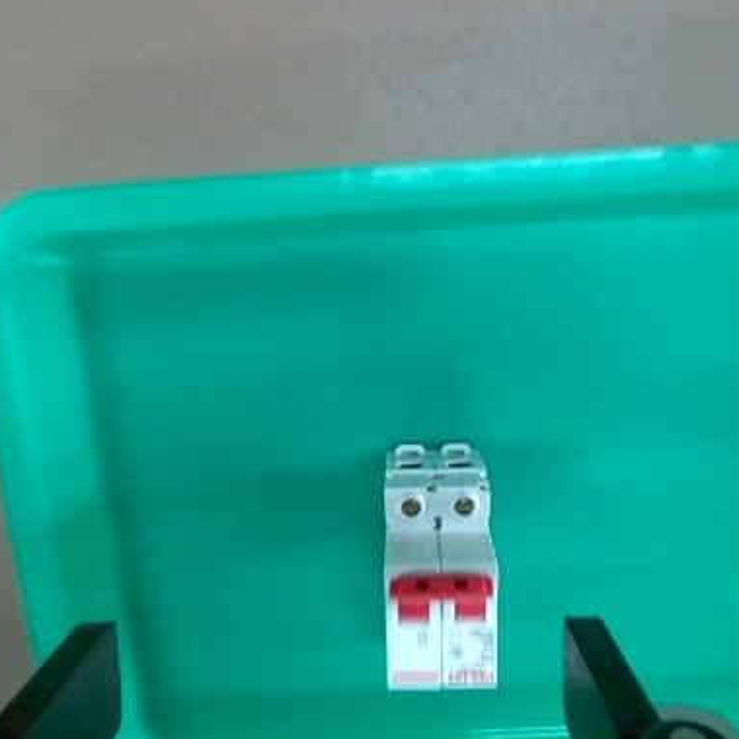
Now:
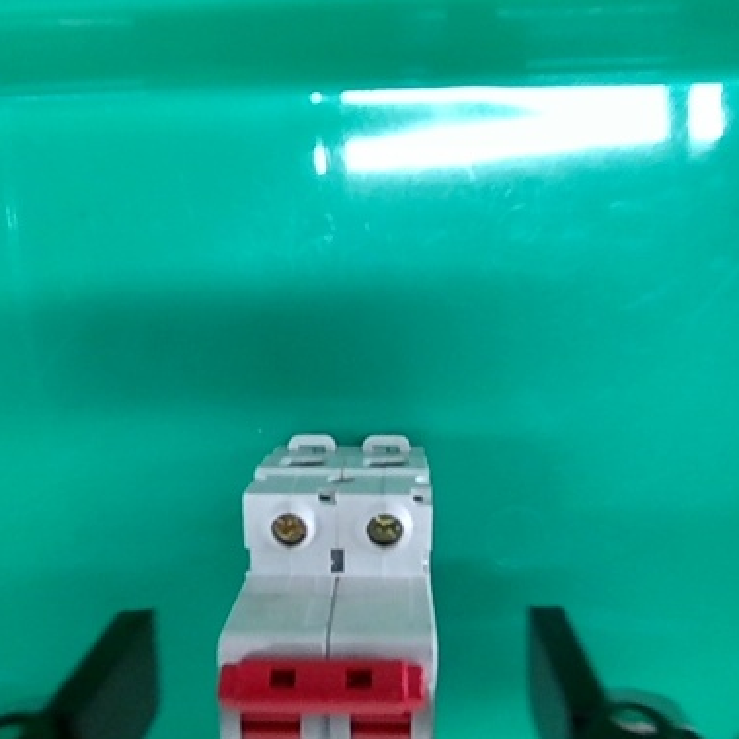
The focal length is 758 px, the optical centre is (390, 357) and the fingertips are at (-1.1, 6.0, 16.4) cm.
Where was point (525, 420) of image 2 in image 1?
[540, 431]
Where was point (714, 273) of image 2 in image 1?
[659, 338]
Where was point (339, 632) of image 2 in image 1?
[446, 561]
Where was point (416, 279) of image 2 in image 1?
[470, 349]
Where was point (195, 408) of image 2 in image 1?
[337, 430]
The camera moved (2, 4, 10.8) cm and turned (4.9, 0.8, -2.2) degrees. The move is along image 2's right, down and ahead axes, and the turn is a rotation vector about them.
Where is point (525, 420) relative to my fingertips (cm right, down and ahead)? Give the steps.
In image 1: (540, 431)
Lens distortion: small
Without the rotation = (540, 431) rotated by (-4.9, -0.8, 2.2) degrees = (527, 502)
Parallax in y = 502 - 420 = 82 px
Pixels from centre = 502 - 357 = 145 px
Depth = (focal length · move down - pixels from centre · move ahead) / parallax = (758 · 4 - 145 · 10.8) / 82 = (3032 - 1566) / 82 = 1466 / 82 = 17.9 cm
Right of the camera = (x - centre x) · depth / focal length = (525 - 390) · 17.9 / 758 = 3.2 cm
Down from the camera = (y - centre y) · depth / focal length = (420 - 357) · 17.9 / 758 = 1.5 cm
From the fingertips = (right, down, depth) - fingertips = (3.2, 1.5, 17.9) - (-1.1, 6.0, 16.4) = (4.3, -4.5, 1.5) cm
Would the fingertips close on that exact spot? no
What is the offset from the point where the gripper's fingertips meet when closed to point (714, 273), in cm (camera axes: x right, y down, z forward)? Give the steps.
In image 1: (659, 338)
Lens distortion: small
Without the rotation = (659, 338) rotated by (-4.9, -0.8, 2.2) degrees = (647, 413)
Parallax in y = 413 - 273 = 140 px
Pixels from centre = 413 - 357 = 56 px
Depth = (focal length · move down - pixels from centre · move ahead) / parallax = (758 · 4 - 56 · 10.8) / 140 = (3032 - 604.8) / 140 = 2427.2 / 140 = 17.3 cm
Right of the camera = (x - centre x) · depth / focal length = (714 - 390) · 17.3 / 758 = 7.4 cm
Down from the camera = (y - centre y) · depth / focal length = (273 - 357) · 17.3 / 758 = -1.9 cm
From the fingertips = (right, down, depth) - fingertips = (7.4, -1.9, 17.3) - (-1.1, 6.0, 16.4) = (8.5, -7.9, 0.9) cm
Would the fingertips close on that exact spot? no
